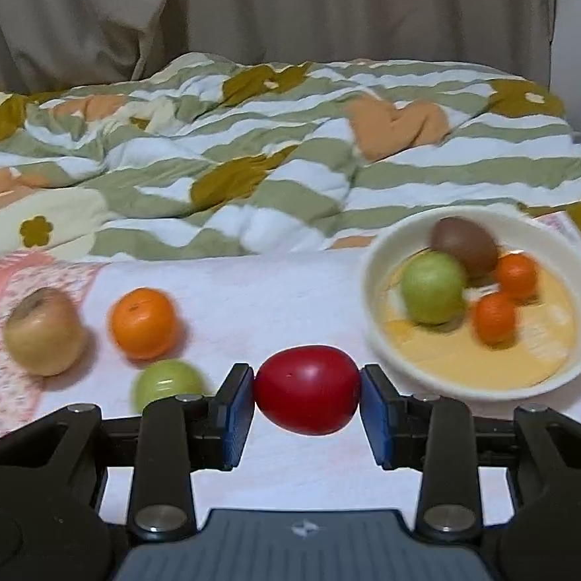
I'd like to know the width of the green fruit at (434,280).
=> 47mm.
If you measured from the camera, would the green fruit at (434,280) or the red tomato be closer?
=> The red tomato.
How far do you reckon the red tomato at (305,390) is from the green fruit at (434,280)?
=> 236mm.
